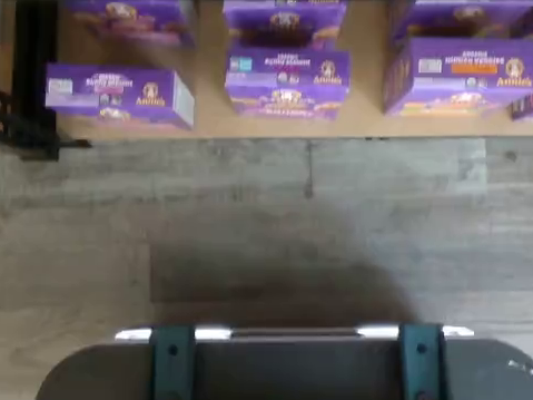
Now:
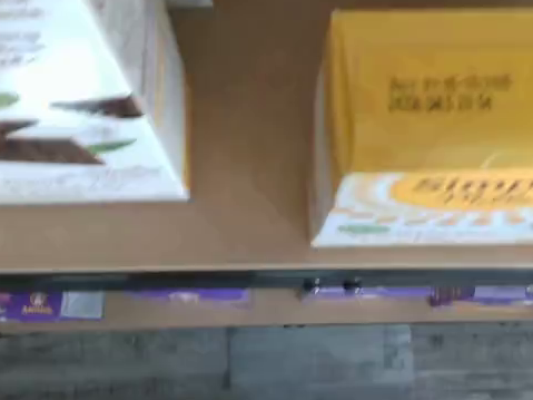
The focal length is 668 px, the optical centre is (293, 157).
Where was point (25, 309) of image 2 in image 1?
[139, 100]
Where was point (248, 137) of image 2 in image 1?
out of view
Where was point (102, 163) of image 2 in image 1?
out of view
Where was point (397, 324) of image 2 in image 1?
[475, 139]
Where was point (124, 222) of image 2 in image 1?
out of view
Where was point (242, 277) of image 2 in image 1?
out of view
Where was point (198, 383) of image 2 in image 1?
[281, 192]
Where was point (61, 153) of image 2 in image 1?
out of view
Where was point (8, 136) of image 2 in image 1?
out of view
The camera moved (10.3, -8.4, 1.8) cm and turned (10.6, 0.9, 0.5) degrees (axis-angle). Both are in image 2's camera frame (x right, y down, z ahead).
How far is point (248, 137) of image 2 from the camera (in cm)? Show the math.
In image 1: out of view, so can't triangulate
Depth by eye ≈ 30.2 cm
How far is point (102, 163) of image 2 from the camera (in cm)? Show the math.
In image 1: out of view, so can't triangulate
Depth by eye ≈ 22.6 cm
